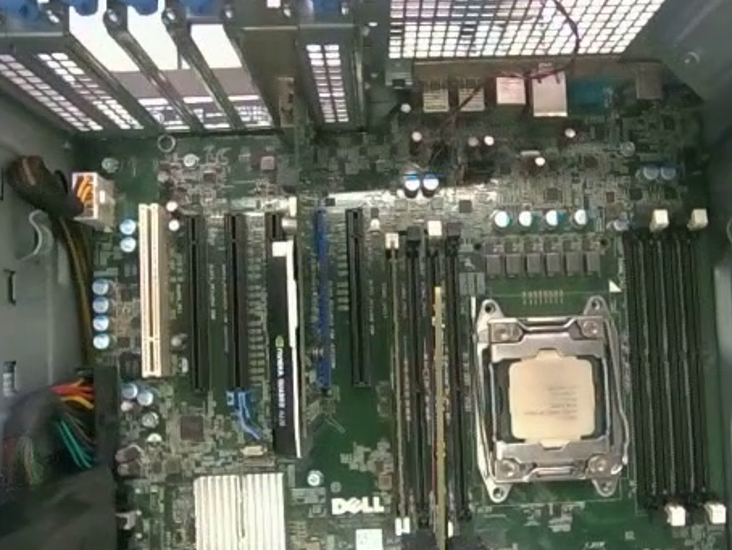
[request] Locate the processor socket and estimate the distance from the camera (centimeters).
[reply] (552, 397), 31.4 cm
